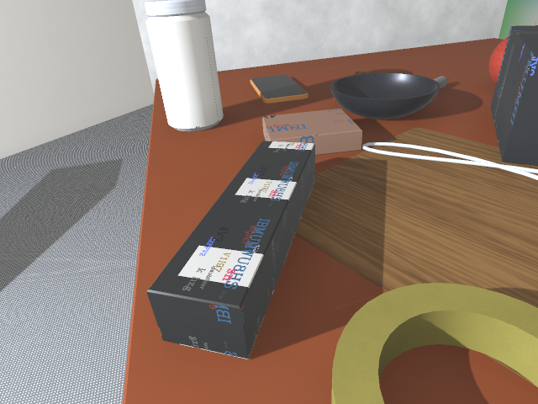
Input: Say the depth of pixel (431,274). Reply in plain English.
Output: It's about 219 millimeters away.
Input: Say the depth of the jar at (185,62). Reply in plain English.
Output: It's about 414 millimeters away.
Input: Say the depth of the bowl at (384,90). Reply in plain English.
Output: It's about 510 millimeters away.
Input: Say the depth of pixel (167,210). Reply in plain English.
Output: It's about 302 millimeters away.
Input: Say the depth of the box at (316,130). Reply in plain English.
Output: It's about 376 millimeters away.
Input: Say the depth of pixel (303,119). Reply in plain English.
Output: It's about 407 millimeters away.
Input: I need to know: is pixel (357,296) over 300 millimeters from the camera?
Output: No
Input: How far away from the viewer does pixel (79,101) sit? Reply in plain English.
Output: Roughly 3260 millimeters.
